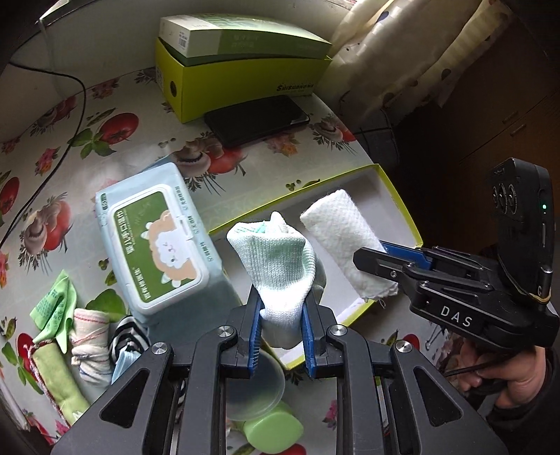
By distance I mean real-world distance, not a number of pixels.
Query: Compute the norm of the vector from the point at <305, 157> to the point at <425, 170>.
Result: Approx. 80.1 centimeters.
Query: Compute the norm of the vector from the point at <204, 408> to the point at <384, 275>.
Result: Approx. 14.4 centimeters.
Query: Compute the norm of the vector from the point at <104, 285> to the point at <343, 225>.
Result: Approx. 24.6 centimeters.
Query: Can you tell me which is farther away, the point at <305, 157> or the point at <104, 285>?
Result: The point at <305, 157>.
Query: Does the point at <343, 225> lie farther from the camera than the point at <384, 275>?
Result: Yes.
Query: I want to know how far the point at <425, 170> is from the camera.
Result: Approx. 77.7 centimeters.
